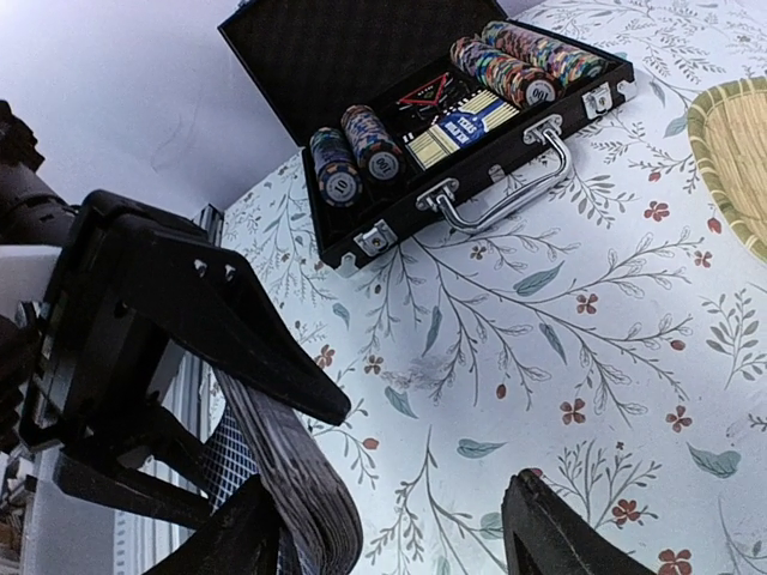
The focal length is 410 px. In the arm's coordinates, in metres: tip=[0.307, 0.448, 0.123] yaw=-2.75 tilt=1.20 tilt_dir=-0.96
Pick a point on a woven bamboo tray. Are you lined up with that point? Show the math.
Woven bamboo tray: at (725, 146)
Going straight down, the gripper lands at: (390, 493)
Error right in the picture ≈ 0.195 m
Error up in the picture ≈ 0.162 m
Picture right, in the arm's axes = (cos(yaw), sin(yaw)) = (cos(-2.75), sin(-2.75)) = (-0.924, -0.382)
Picture up, in the arm's axes = (-sin(yaw), cos(yaw)) = (0.382, -0.924)
Move = error right * picture right + error up * picture up = 0.195 * (-0.924, -0.382) + 0.162 * (0.382, -0.924) = (-0.118, -0.224) m
Goal = tip + move = (0.307, 0.448) + (-0.118, -0.224) = (0.189, 0.224) m
Length of the move = sqrt((-0.118)^2 + (-0.224)^2) = 0.253 m
Lined up (within 0.02 m)? 0.253 >= 0.02, so no
